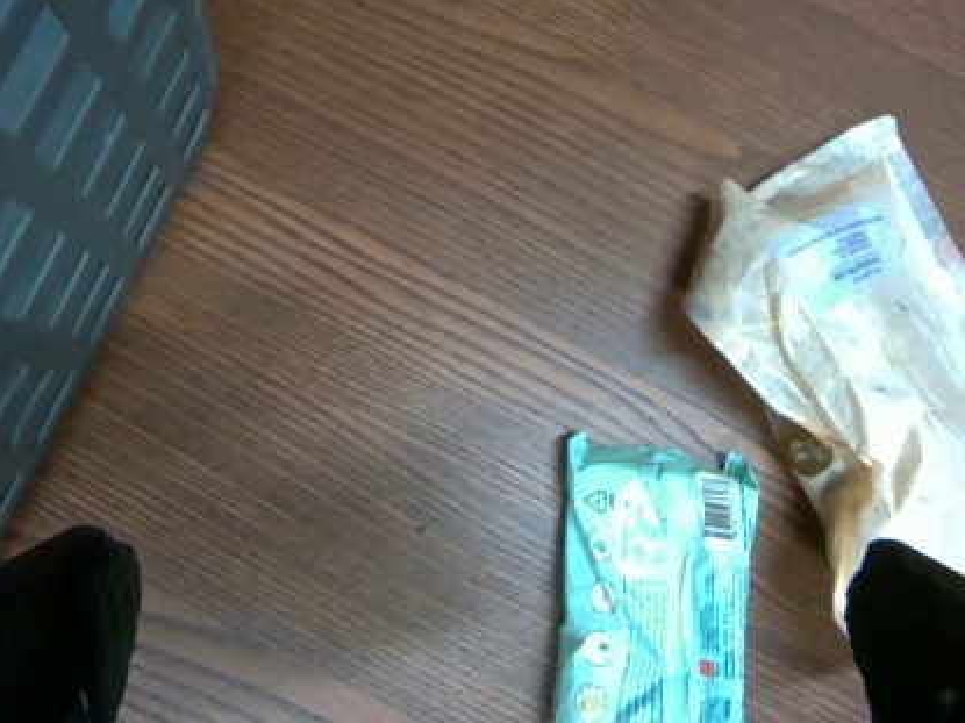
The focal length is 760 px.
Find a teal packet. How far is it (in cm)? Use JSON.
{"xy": [659, 528], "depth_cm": 29.5}
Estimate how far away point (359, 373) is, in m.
0.315
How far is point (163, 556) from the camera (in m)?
0.294
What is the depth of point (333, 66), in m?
0.339
